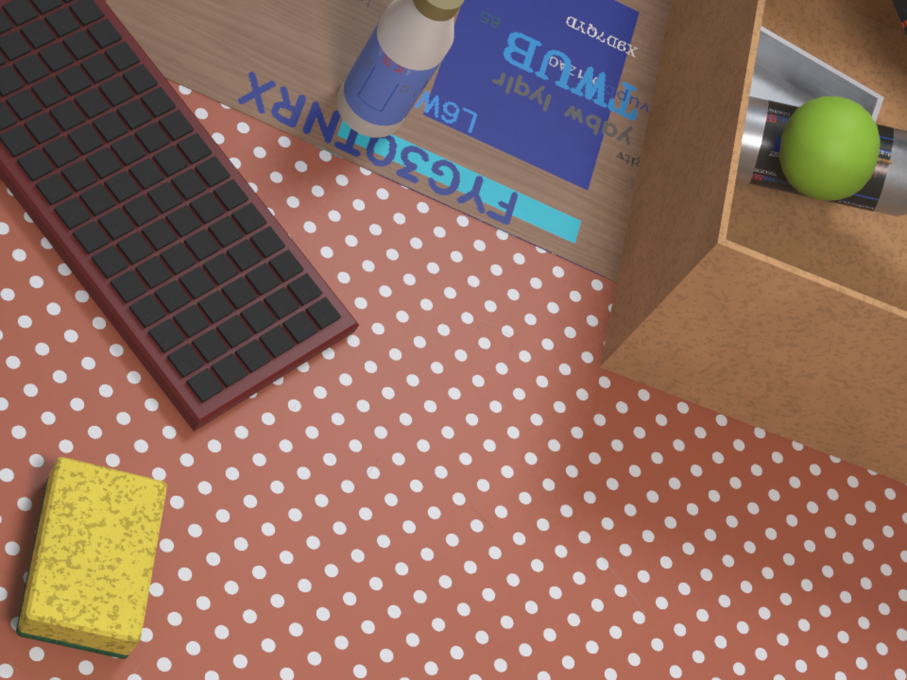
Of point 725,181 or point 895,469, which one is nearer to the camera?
point 725,181

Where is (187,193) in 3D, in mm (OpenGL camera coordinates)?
(-164, 91, -1373)

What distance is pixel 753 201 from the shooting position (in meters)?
1.550

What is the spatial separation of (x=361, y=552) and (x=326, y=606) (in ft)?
0.139

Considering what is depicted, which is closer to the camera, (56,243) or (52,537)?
(52,537)

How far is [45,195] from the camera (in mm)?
1337

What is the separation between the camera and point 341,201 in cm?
143.2

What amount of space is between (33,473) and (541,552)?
31.4 centimetres

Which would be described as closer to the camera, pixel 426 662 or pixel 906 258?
pixel 426 662

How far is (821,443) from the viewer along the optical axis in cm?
147.0

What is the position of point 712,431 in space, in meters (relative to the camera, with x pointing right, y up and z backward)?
(0.169, -0.060, -1.456)

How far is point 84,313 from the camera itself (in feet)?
4.365

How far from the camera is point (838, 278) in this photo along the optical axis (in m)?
1.547

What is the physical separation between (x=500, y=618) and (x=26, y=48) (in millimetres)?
455

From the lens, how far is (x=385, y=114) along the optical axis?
143.8cm

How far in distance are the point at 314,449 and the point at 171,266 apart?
140mm

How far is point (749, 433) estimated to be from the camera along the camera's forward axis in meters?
1.466

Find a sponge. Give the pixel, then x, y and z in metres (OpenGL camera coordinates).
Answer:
[92,558], at (-0.199, -0.121, -1.229)
